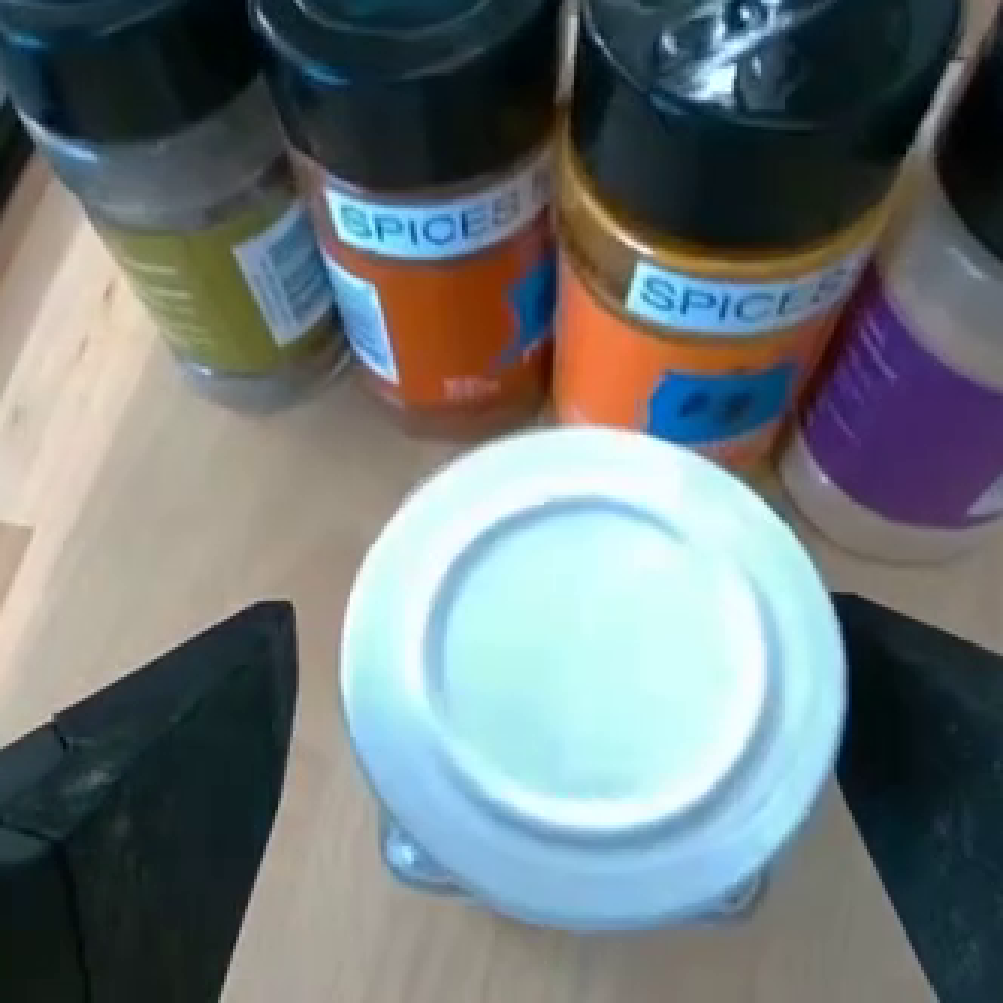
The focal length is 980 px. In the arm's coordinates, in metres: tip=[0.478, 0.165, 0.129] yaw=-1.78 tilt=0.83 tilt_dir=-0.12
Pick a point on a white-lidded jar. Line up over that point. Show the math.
White-lidded jar: at (584, 672)
Where the gripper would land: (544, 637)
Gap right in the picture ≈ 0.004 m
Gap up in the picture ≈ -0.010 m
Picture right, in the arm's axes = (cos(yaw), sin(yaw)) = (cos(-1.78), sin(-1.78)) = (-0.208, -0.978)
Picture up, in the arm's axes = (-sin(yaw), cos(yaw)) = (0.978, -0.208)
Move = gap right × picture right + gap up × picture up = 0.004 × (-0.208, -0.978) + (-0.010) × (0.978, -0.208) = (-0.011, -0.002) m
Goal = tip + move = (0.478, 0.165) + (-0.011, -0.002) = (0.467, 0.163) m
Distance to move = √((-0.011)² + (-0.002)²) = 0.011 m
Lined up already (within 0.02 m)? 0.011 < 0.02, so yes
